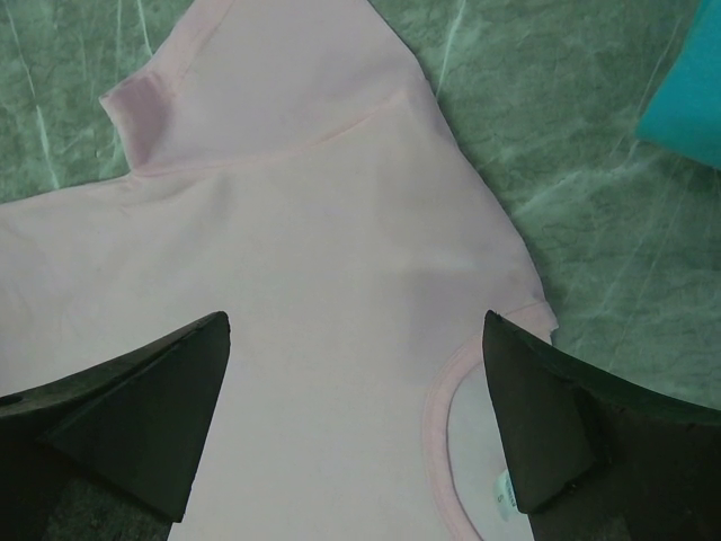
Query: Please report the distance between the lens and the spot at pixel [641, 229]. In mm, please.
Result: 210 mm
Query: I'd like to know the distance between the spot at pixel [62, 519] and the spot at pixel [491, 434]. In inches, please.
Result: 8.6 in
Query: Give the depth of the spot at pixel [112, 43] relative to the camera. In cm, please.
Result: 26.9 cm
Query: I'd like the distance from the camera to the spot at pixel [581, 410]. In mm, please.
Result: 78 mm
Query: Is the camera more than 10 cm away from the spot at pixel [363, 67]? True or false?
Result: True
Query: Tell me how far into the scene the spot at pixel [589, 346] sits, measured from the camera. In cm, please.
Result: 22.6 cm
